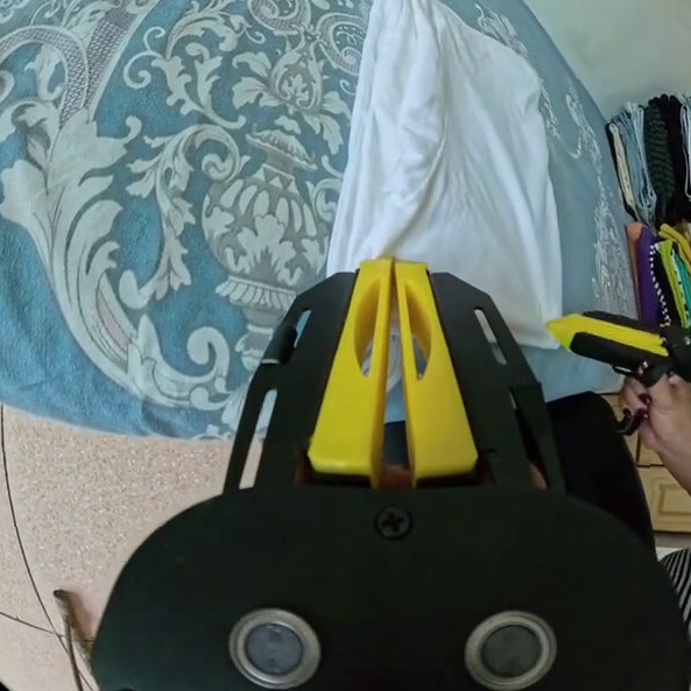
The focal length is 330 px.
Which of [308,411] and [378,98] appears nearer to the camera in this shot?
[308,411]

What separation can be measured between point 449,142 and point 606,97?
1.233 m

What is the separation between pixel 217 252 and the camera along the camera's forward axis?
5.98 inches

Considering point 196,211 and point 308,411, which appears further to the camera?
point 196,211

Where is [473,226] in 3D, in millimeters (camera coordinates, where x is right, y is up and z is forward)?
(111, 101, 256)

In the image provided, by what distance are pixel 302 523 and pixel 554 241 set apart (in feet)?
1.436

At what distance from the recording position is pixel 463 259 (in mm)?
245

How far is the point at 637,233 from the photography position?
673mm

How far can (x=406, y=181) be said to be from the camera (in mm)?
214

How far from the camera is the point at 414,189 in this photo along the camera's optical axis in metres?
0.218

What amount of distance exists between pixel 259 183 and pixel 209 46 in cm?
10.4

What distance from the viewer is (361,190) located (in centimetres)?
19.3

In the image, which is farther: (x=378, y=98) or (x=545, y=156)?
(x=545, y=156)

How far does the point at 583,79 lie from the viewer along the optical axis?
2.251 feet

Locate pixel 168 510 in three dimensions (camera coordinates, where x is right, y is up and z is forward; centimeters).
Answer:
(-37.8, -36.2, 61.3)

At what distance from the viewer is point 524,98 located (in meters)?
0.354

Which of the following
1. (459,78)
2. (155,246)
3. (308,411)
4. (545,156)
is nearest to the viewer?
(308,411)

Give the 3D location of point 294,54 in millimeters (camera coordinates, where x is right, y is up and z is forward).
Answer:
(-45, 202, 172)

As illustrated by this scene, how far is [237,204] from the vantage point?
0.157m

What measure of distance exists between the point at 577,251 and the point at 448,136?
0.330 metres

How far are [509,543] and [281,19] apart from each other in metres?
0.308

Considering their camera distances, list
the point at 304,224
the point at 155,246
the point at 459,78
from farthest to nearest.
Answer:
1. the point at 459,78
2. the point at 304,224
3. the point at 155,246

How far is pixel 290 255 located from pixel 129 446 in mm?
626
